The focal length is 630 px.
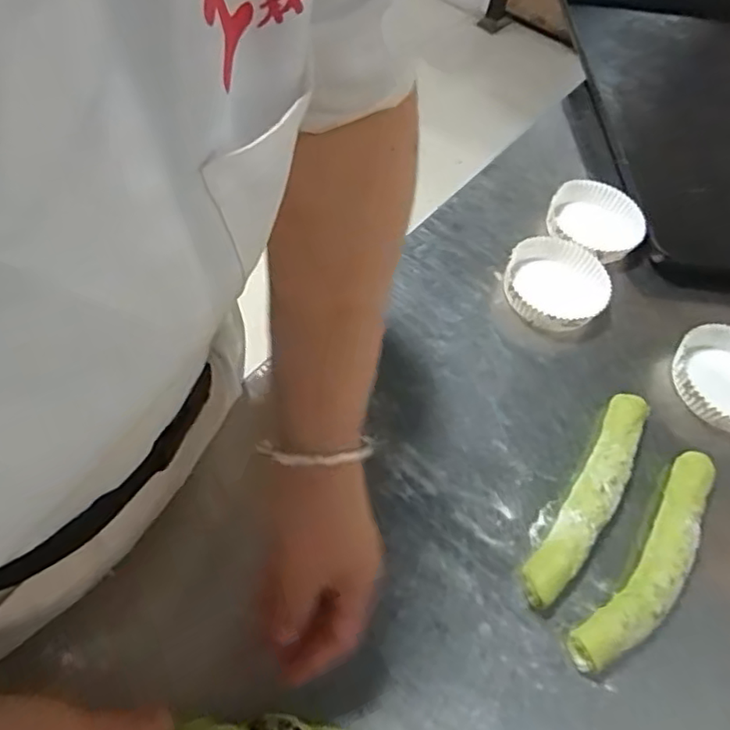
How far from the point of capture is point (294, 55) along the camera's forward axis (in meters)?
0.202

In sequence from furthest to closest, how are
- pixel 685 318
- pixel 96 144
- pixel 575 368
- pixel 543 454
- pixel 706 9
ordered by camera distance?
pixel 706 9 > pixel 685 318 > pixel 575 368 > pixel 543 454 > pixel 96 144

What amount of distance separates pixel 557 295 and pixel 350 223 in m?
0.349

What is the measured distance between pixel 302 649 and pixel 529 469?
9.49 inches

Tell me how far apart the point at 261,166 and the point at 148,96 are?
0.159ft

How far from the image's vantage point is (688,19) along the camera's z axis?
99.4 centimetres

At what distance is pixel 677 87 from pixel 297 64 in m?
0.919

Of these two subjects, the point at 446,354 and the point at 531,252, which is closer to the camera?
the point at 446,354

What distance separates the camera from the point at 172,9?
16.1 centimetres

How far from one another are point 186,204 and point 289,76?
0.196 feet

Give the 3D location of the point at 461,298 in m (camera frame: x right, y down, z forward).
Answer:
(0.093, -0.068, 0.614)

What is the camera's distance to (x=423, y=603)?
46.6 cm

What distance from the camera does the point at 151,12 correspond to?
15.8 cm

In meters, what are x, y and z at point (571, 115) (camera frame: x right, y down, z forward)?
(0.274, -0.338, 0.817)

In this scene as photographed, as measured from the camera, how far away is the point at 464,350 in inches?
23.14

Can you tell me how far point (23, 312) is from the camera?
16.6 cm

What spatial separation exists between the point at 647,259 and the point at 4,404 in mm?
655

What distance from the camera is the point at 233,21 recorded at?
18.7cm

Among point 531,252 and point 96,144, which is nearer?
point 96,144

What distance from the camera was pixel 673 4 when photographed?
3.347 feet

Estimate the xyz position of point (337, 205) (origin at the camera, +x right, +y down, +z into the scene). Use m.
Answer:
(-0.016, -0.093, 0.352)

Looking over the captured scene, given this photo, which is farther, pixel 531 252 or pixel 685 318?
pixel 685 318

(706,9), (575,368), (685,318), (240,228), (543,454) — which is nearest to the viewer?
(240,228)
